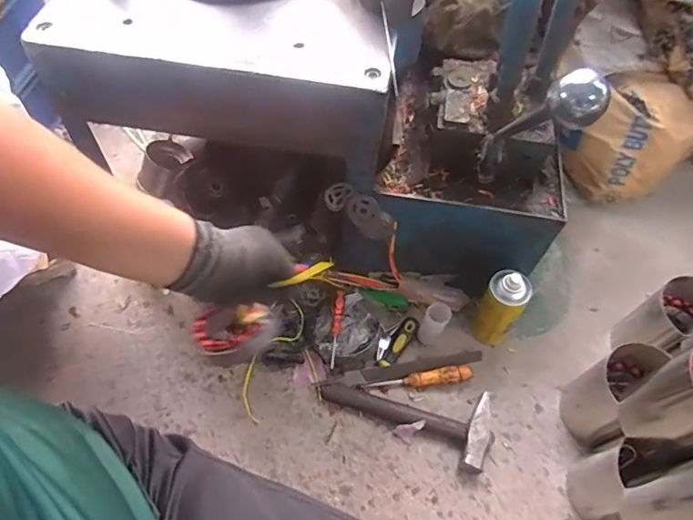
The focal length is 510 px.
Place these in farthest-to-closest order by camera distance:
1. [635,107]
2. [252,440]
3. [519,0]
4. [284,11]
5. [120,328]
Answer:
[635,107] > [120,328] > [252,440] > [284,11] > [519,0]

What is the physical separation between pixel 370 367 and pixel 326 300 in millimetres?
139

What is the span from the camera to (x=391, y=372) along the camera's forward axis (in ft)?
2.788

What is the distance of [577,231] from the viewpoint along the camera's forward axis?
103.4cm

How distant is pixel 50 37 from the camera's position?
0.621 m

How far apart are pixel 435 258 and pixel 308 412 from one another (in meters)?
0.336

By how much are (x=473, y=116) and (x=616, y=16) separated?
1.820 feet

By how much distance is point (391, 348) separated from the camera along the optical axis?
0.872m

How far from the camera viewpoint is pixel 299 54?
62.8 centimetres

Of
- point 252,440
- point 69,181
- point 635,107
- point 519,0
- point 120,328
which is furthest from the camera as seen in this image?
point 635,107

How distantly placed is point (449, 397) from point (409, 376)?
0.248 feet

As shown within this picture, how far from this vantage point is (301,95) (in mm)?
623

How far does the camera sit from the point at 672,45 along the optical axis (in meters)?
0.969

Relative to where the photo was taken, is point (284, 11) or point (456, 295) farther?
point (456, 295)

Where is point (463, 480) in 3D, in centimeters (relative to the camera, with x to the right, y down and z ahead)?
(18.1, 34.1, 78.7)

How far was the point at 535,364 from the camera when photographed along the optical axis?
2.906 ft

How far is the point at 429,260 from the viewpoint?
883 millimetres

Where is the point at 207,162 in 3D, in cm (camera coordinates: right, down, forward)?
(-25.4, -17.7, 91.3)

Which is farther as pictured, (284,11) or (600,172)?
(600,172)

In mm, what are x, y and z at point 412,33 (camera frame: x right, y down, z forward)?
(92, -316, 708)

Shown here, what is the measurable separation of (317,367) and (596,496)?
461 mm

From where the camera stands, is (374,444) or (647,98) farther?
(647,98)

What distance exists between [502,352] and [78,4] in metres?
0.832
